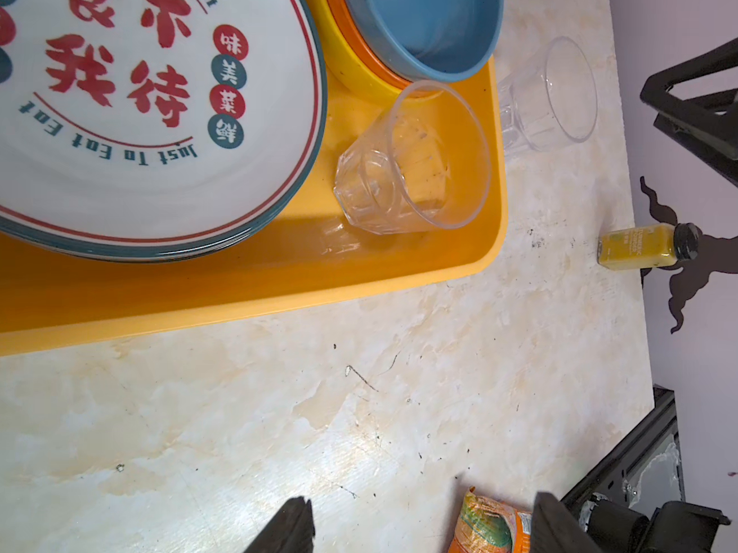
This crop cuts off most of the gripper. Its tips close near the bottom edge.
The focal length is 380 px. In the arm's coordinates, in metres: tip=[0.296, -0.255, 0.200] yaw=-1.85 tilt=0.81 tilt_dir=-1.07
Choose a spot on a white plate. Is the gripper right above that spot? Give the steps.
White plate: at (105, 129)
Going straight down, the gripper lands at: (237, 406)
Offset right in the image: about -0.072 m
Offset up in the image: about 0.138 m
Image right, in the arm's axes = (cos(yaw), sin(yaw)) = (cos(-1.85), sin(-1.85)) = (-0.276, -0.961)
Image up, in the arm's axes = (-sin(yaw), cos(yaw)) = (0.961, -0.276)
Move = offset right * image right + offset up * image up = -0.072 * (-0.276, -0.961) + 0.138 * (0.961, -0.276) = (0.152, 0.031) m
Goal = tip + move = (0.296, -0.255) + (0.152, 0.031) = (0.448, -0.224) m
Distance to move = sqrt(0.152^2 + 0.031^2) = 0.155 m
Lined up (within 0.02 m)? 0.155 >= 0.02, so no
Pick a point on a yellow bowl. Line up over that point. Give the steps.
Yellow bowl: at (341, 70)
Going straight down, the gripper lands at: (237, 406)
Offset right in the image: about 0.045 m
Offset up in the image: about 0.203 m
Image right, in the arm's axes = (cos(yaw), sin(yaw)) = (cos(-1.85), sin(-1.85)) = (-0.276, -0.961)
Image up, in the arm's axes = (-sin(yaw), cos(yaw)) = (0.961, -0.276)
Move = offset right * image right + offset up * image up = 0.045 * (-0.276, -0.961) + 0.203 * (0.961, -0.276) = (0.183, -0.099) m
Goal = tip + move = (0.296, -0.255) + (0.183, -0.099) = (0.479, -0.354) m
Distance to move = sqrt(0.183^2 + (-0.099)^2) = 0.208 m
Lined up before the move (within 0.02 m)? 0.208 >= 0.02, so no
